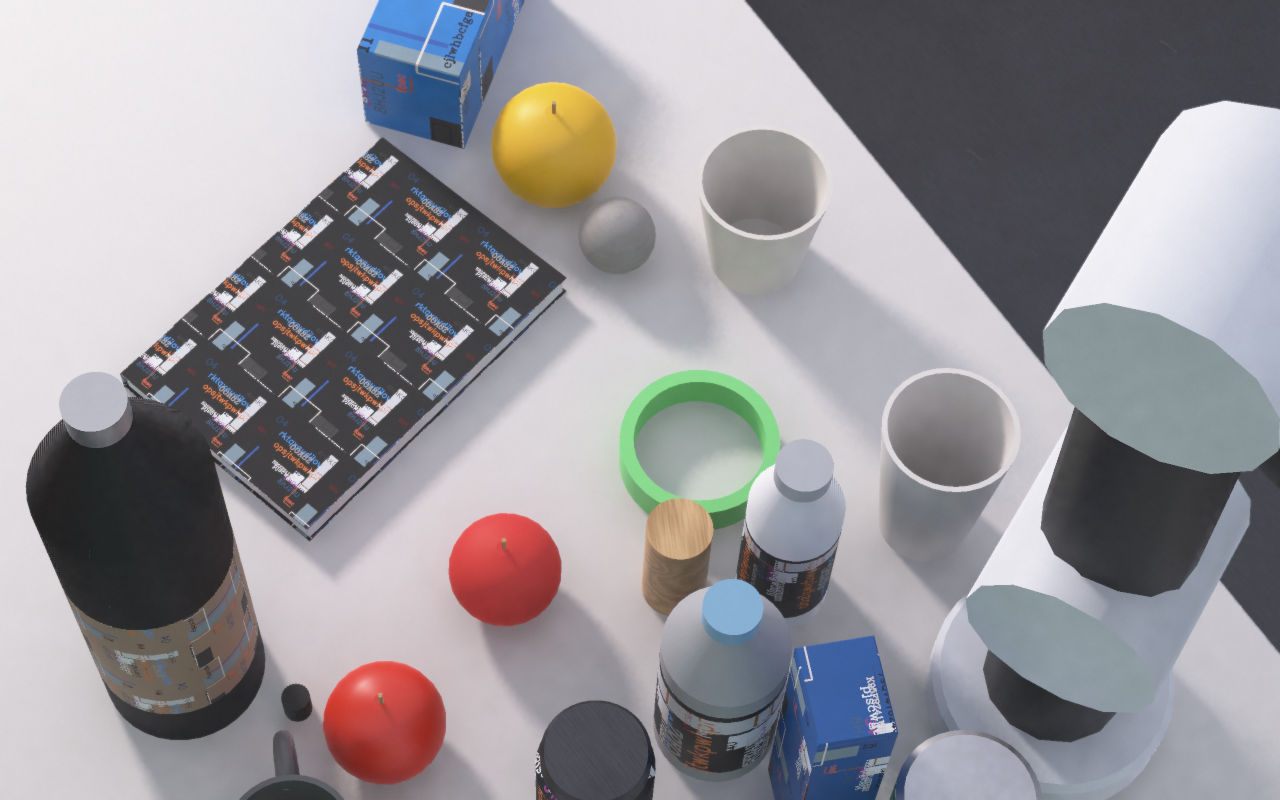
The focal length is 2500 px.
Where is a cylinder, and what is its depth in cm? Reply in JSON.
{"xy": [675, 553], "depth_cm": 133.4}
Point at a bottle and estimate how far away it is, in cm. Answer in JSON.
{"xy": [721, 681], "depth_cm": 124.8}
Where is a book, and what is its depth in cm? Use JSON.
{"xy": [346, 335], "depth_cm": 146.0}
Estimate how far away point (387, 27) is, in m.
1.489
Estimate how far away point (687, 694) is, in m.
1.259
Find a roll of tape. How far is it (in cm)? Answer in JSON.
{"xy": [702, 391], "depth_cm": 145.4}
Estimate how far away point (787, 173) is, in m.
1.481
